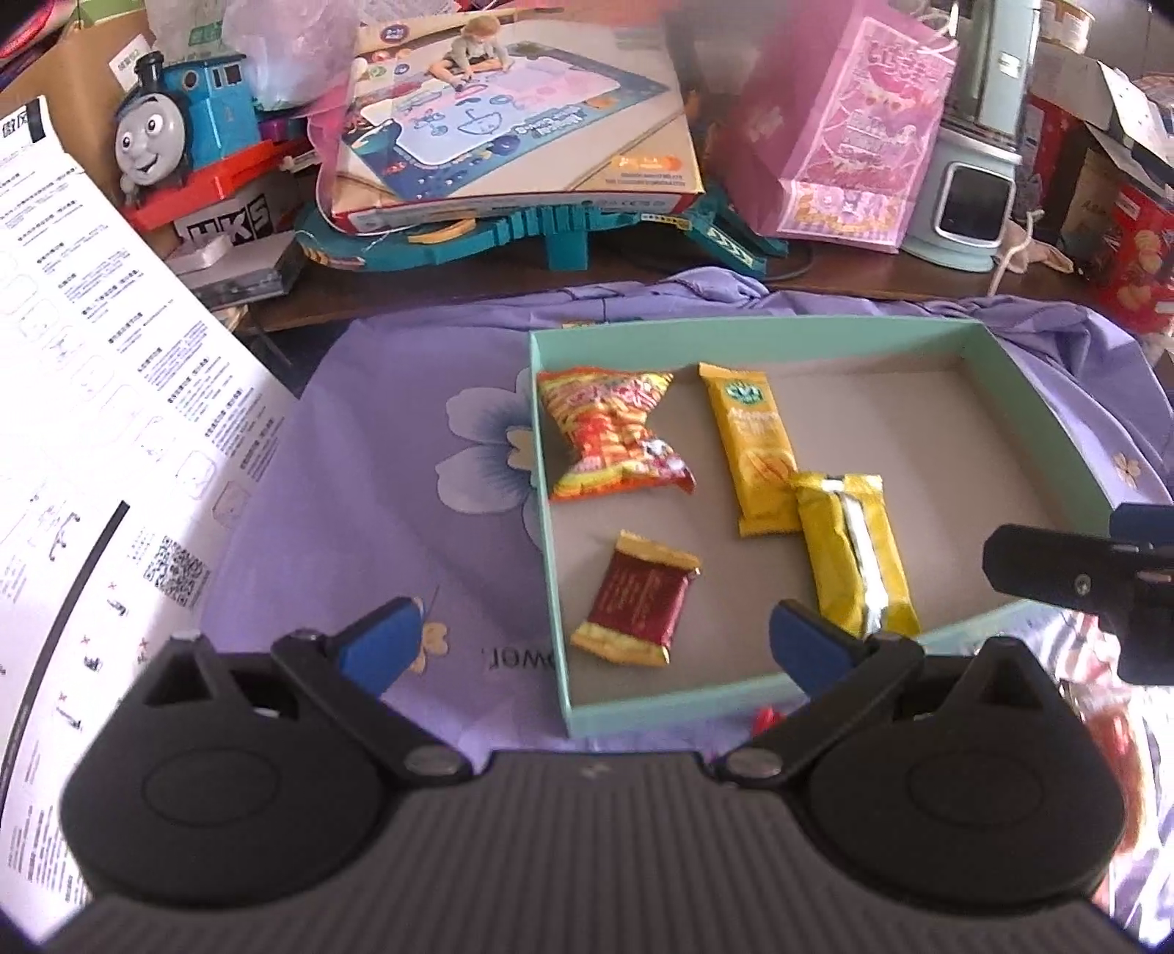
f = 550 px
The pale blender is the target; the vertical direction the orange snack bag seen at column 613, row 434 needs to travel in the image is up.
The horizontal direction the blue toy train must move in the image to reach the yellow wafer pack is right.
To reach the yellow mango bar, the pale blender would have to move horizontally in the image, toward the left.
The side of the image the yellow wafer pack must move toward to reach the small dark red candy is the left.
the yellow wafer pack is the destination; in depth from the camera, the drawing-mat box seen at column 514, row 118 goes closer
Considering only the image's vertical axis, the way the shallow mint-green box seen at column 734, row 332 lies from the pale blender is down.
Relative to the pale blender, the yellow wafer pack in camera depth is closer.
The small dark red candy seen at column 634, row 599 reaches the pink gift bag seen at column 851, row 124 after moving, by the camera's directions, 8 in right, 15 in up and 4 in forward.
